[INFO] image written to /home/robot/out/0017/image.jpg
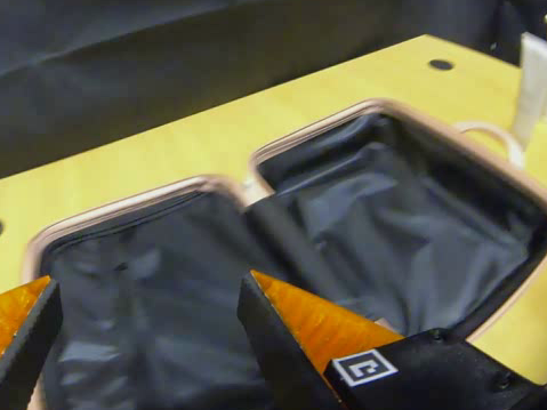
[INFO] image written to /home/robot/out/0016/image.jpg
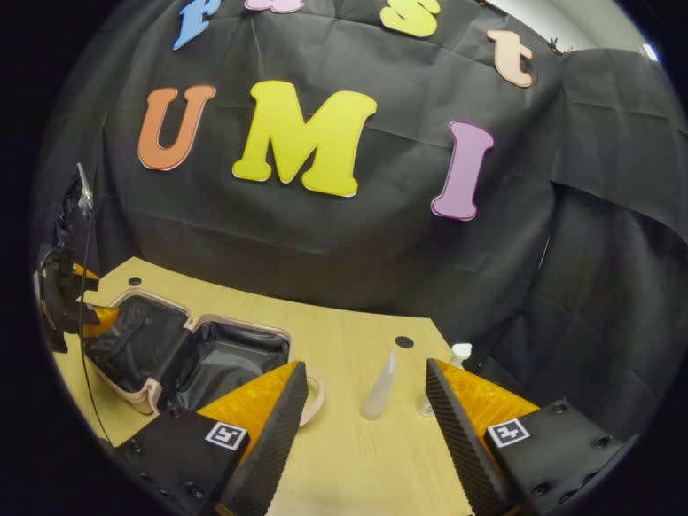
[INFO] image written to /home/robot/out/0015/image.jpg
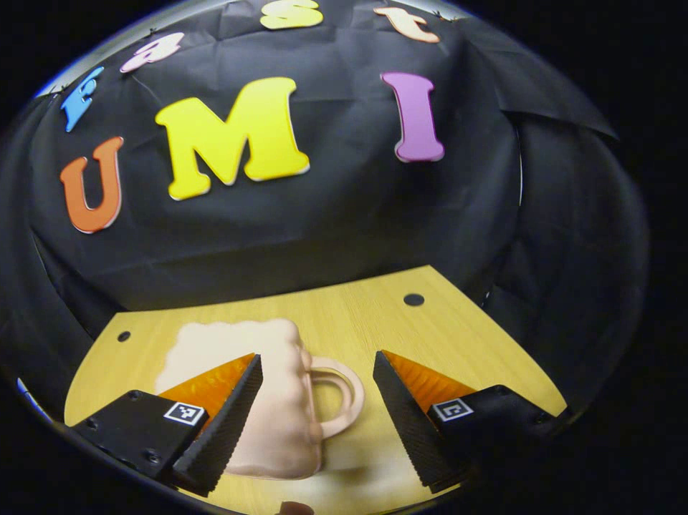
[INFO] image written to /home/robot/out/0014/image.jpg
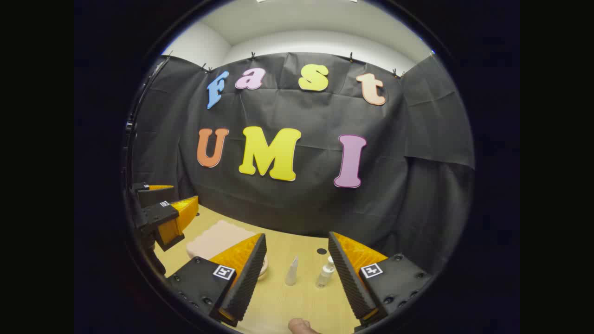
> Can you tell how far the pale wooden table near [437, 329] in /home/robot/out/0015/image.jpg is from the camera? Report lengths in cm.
44.3
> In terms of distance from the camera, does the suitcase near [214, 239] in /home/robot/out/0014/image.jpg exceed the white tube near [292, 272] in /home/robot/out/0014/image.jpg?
Yes.
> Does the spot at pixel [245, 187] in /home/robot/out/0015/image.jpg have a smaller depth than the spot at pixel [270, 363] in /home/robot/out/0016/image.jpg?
Yes.
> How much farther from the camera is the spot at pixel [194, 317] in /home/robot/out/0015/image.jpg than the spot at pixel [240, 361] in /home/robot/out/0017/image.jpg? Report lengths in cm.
25.9
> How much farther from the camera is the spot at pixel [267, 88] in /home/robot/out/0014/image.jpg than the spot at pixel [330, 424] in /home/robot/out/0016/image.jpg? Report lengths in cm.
38.5
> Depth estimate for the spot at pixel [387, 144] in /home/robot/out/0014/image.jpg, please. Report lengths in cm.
73.7
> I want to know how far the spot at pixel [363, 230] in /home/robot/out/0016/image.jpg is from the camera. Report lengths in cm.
76.5
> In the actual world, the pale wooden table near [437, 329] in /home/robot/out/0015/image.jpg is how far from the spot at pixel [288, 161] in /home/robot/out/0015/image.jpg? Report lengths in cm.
52.5
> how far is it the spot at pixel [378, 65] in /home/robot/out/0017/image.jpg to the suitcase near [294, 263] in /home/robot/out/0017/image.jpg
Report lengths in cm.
54.8
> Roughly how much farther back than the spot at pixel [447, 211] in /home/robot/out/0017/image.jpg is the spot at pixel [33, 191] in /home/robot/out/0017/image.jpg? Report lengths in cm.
8.7
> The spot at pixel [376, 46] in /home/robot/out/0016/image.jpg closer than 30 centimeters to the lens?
No.
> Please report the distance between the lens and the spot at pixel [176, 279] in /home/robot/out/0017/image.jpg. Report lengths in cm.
29.3
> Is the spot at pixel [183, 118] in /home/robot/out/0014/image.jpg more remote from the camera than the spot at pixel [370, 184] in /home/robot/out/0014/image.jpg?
Yes.
